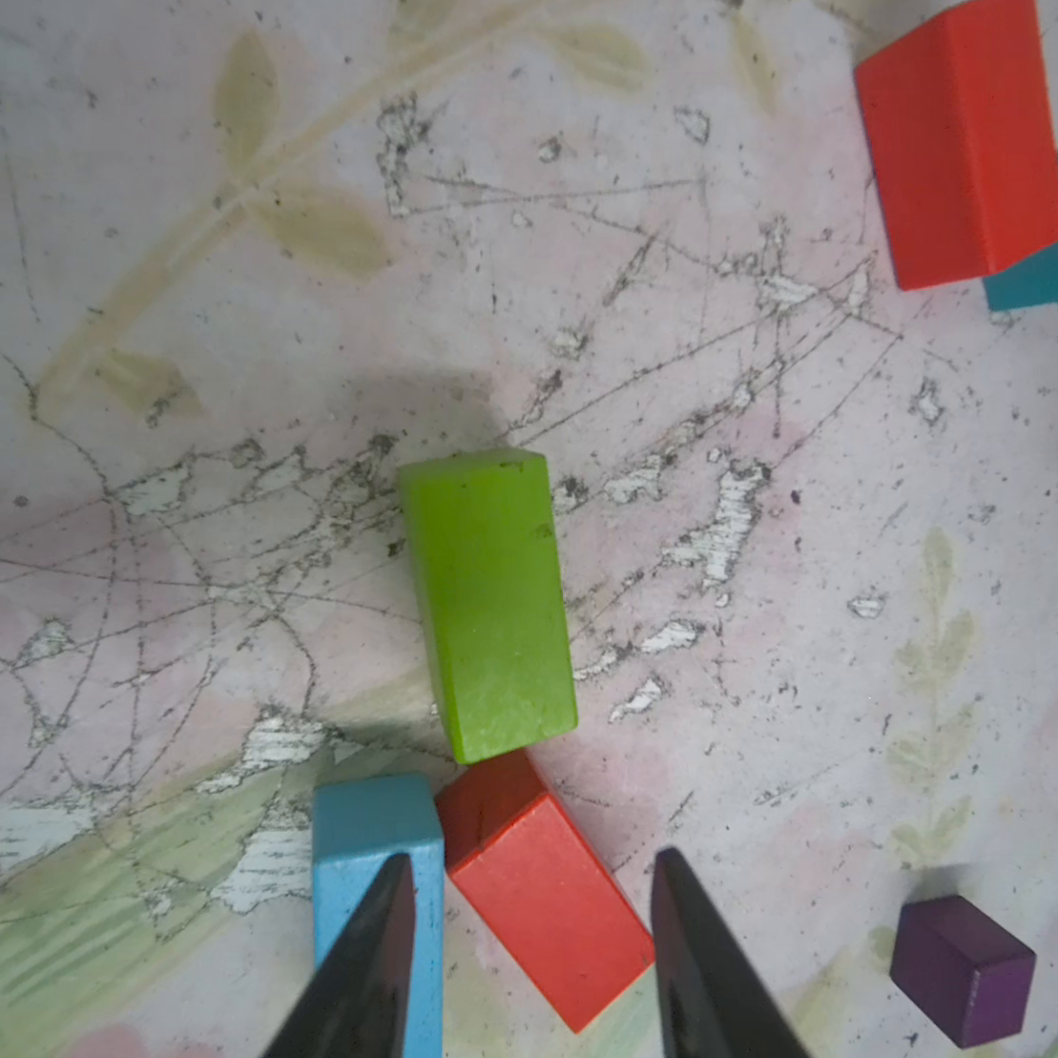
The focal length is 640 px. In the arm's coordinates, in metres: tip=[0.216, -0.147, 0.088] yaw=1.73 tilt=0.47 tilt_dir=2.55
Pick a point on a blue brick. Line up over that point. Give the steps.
Blue brick: pixel (368, 829)
Where the gripper would land: (463, 744)
Gap right in the picture ≈ -0.019 m
Gap up in the picture ≈ -0.020 m
Picture right, in the arm's axes = (cos(yaw), sin(yaw)) = (cos(1.73), sin(1.73)) = (-0.159, 0.987)
Picture up, in the arm's axes = (-sin(yaw), cos(yaw)) = (-0.987, -0.159)
Move = gap right * picture right + gap up * picture up = -0.019 * (-0.159, 0.987) + (-0.020) * (-0.987, -0.159) = (0.023, -0.016) m
Target = tip + move = (0.216, -0.147) + (0.023, -0.016) = (0.239, -0.163) m
Distance to move = sqrt(0.023^2 + (-0.016)^2) = 0.028 m
Lined up before the move (within 0.02 m)? 0.028 >= 0.02, so no
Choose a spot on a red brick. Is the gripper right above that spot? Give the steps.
Red brick: pixel (554, 910)
Where the gripper would land: (463, 744)
Gap right in the picture ≈ 0.022 m
Gap up in the picture ≈ -0.043 m
Picture right, in the arm's axes = (cos(yaw), sin(yaw)) = (cos(1.73), sin(1.73)) = (-0.159, 0.987)
Picture up, in the arm's axes = (-sin(yaw), cos(yaw)) = (-0.987, -0.159)
Move = gap right * picture right + gap up * picture up = 0.022 * (-0.159, 0.987) + (-0.043) * (-0.987, -0.159) = (0.039, 0.029) m
Target = tip + move = (0.216, -0.147) + (0.039, 0.029) = (0.255, -0.118) m
Distance to move = sqrt(0.039^2 + 0.029^2) = 0.049 m
Lined up (within 0.02 m)? 0.049 >= 0.02, so no
